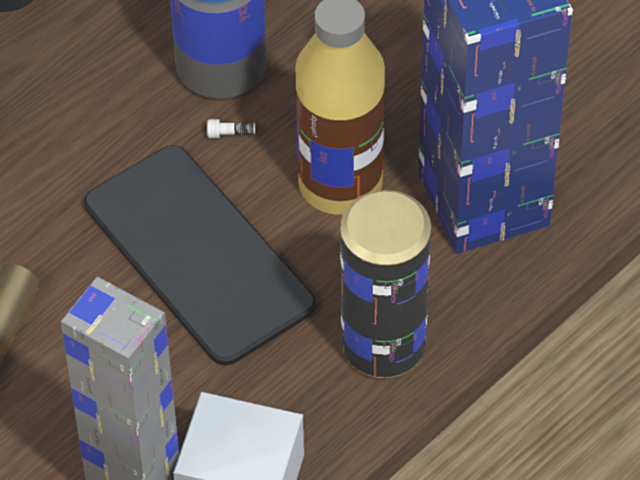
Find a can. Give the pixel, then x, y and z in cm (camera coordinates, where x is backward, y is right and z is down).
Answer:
(384, 283), at (-164.2, 3.8, 2.6)

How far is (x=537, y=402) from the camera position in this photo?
2.733m

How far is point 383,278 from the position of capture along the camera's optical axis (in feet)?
5.372

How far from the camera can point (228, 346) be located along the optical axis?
1.738 m

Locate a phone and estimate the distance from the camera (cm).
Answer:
[199, 254], 177.7 cm

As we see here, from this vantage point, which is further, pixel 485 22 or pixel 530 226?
pixel 530 226

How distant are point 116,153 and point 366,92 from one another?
208 millimetres

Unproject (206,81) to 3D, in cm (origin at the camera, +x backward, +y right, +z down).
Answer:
(-183.7, -7.5, -10.4)

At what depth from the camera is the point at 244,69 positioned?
6.014ft

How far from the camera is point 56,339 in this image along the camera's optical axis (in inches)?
68.96

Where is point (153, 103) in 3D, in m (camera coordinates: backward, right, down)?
(-1.856, -0.111, -0.091)

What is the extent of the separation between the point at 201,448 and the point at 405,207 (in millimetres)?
186

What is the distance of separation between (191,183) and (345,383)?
0.178m

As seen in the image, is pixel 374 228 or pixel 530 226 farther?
pixel 530 226

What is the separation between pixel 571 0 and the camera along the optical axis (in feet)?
6.244

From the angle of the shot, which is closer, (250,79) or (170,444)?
(170,444)

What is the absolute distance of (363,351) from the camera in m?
1.709

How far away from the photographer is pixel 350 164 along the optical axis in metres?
1.760

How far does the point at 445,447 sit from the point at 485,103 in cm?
108.2
